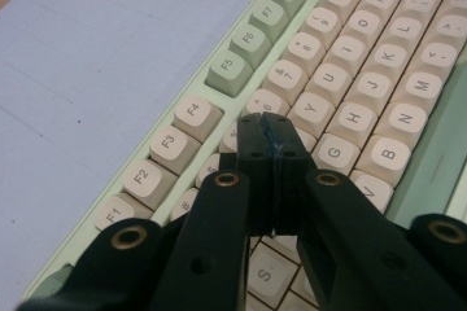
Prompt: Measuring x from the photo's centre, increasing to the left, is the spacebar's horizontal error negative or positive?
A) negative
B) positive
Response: A

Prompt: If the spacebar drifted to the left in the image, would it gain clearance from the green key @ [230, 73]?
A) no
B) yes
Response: A

